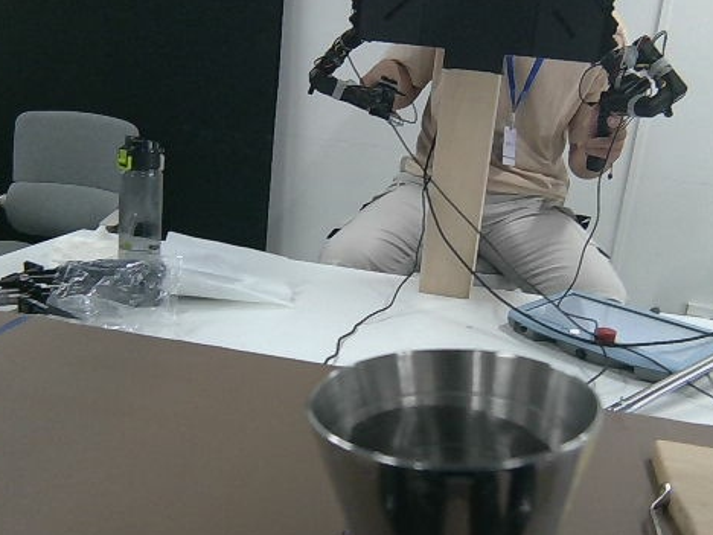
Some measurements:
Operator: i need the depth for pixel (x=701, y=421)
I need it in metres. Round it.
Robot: 0.88 m.
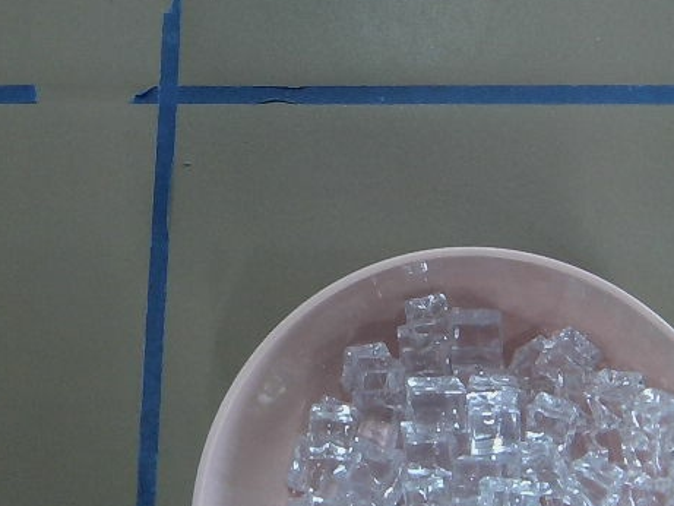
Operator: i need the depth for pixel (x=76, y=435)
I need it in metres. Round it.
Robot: 0.35 m.
